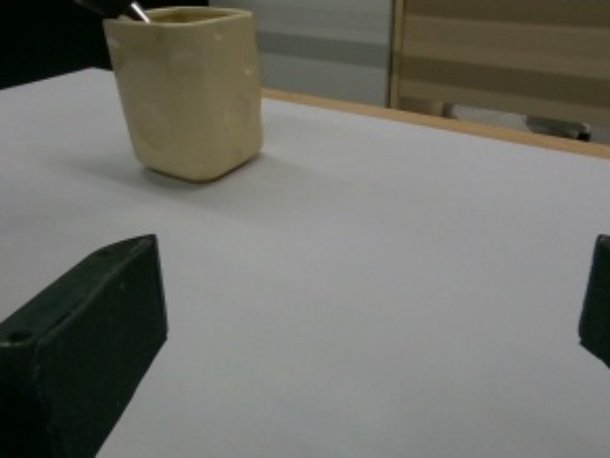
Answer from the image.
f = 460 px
* **range to point (477, 310):** 213 mm
* **point (606, 327) depth from viewpoint:** 80 mm
* **3D dist point (345, 55) to point (42, 352):** 1591 mm
* **point (345, 55) camera range:** 1523 mm
* **nearest to cam (point (42, 352)|point (51, 277)):** point (42, 352)
* **point (287, 350) depth estimate:** 199 mm
